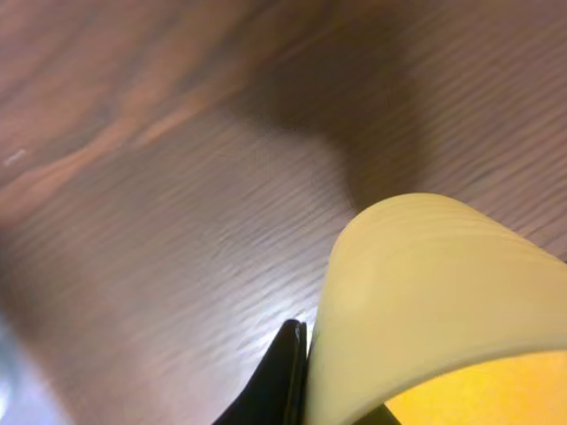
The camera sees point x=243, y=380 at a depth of 0.198 meters.
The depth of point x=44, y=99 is 0.182 meters.
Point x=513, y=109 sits 0.158 meters from the camera.
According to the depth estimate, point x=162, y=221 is 0.186 meters from the camera.
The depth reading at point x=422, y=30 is 0.156 meters.
